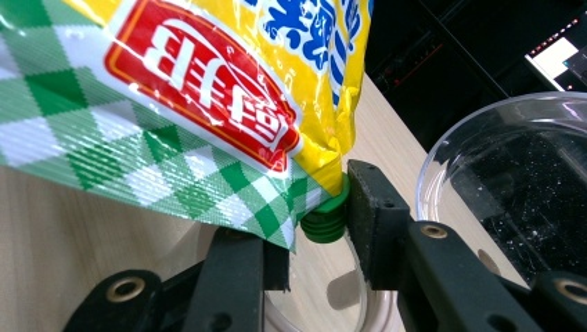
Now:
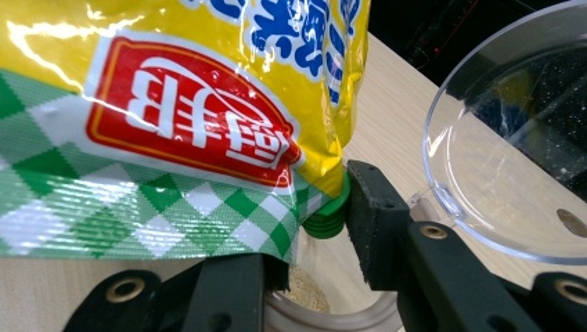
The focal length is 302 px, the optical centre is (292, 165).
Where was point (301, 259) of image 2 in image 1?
hidden
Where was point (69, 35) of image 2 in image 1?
out of view
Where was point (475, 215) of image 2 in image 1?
hidden
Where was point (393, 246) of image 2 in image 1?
on the gripper
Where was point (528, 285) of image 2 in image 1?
hidden
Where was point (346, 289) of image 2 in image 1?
[302, 299]
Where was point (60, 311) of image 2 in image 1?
out of view
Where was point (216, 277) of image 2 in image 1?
on the gripper
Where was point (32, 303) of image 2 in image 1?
out of view
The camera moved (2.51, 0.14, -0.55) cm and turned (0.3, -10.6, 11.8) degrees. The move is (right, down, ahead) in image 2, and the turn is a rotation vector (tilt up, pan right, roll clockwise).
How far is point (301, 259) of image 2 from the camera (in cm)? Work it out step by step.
Same point in image 1: hidden, so can't triangulate
Depth by eye ≈ 20.3 cm
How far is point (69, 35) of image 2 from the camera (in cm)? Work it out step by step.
Same point in image 1: out of view, so can't triangulate
Depth by eye ≈ 4.9 cm
